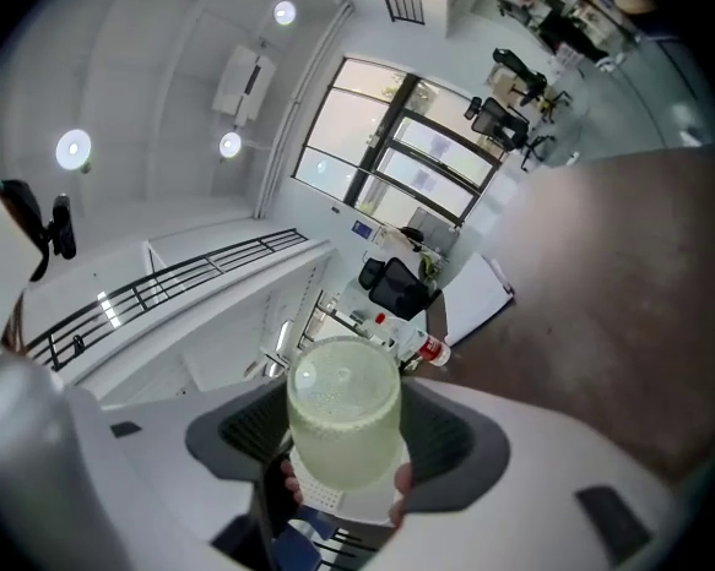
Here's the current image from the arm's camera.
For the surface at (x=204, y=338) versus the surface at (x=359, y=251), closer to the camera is the surface at (x=204, y=338).
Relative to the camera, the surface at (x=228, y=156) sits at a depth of 2.84 meters.
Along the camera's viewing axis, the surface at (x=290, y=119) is 3.23 meters out.
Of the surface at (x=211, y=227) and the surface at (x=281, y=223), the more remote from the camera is the surface at (x=281, y=223).
